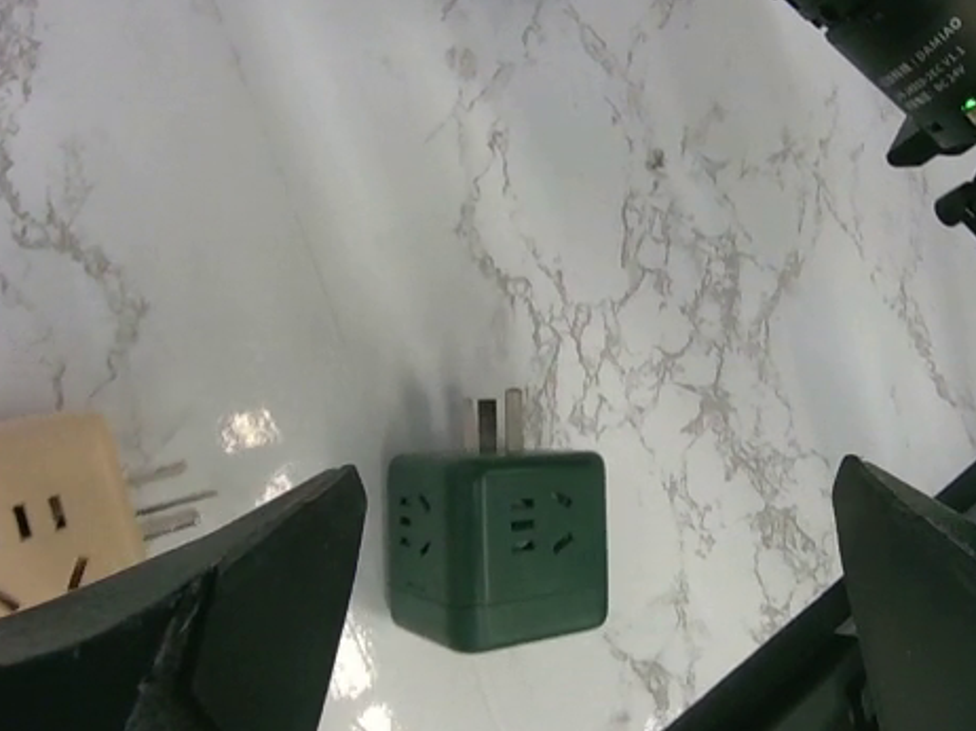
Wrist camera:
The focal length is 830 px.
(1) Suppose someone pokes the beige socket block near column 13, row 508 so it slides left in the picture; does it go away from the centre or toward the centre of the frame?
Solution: away from the centre
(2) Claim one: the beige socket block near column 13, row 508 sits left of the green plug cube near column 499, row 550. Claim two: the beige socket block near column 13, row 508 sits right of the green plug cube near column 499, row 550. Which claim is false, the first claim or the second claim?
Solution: the second claim
